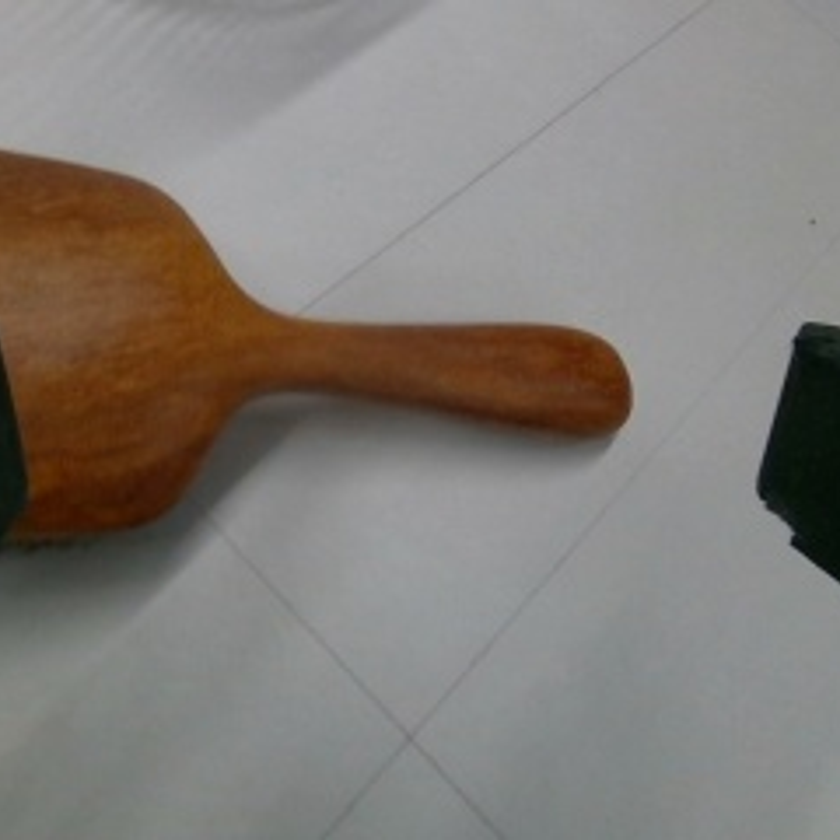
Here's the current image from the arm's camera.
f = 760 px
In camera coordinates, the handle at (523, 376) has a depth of 18.4cm.
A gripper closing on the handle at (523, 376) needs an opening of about 2.0cm.
